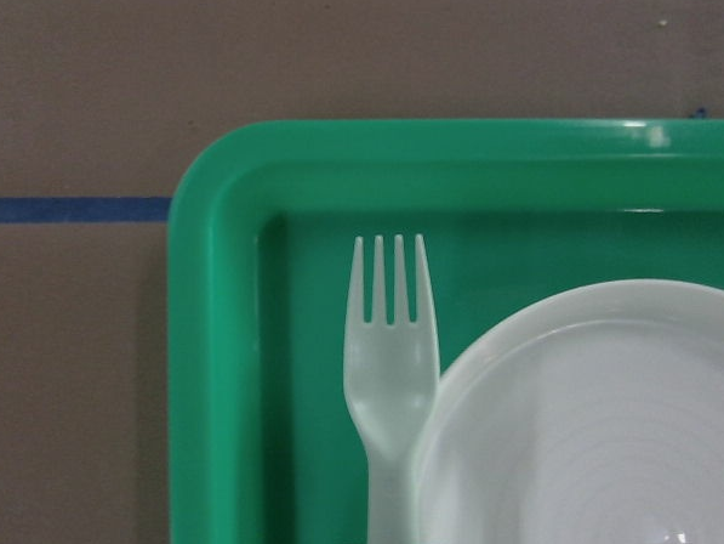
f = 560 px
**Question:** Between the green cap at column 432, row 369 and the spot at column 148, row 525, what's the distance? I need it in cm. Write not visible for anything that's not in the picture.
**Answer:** not visible

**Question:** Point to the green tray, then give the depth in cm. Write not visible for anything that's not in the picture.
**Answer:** column 218, row 350, 18.0 cm

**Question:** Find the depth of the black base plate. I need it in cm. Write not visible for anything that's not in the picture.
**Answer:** not visible

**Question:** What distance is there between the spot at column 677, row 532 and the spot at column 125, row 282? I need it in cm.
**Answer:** roughly 21.7 cm

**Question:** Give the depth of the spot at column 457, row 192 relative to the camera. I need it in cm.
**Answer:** Roughly 20.3 cm.

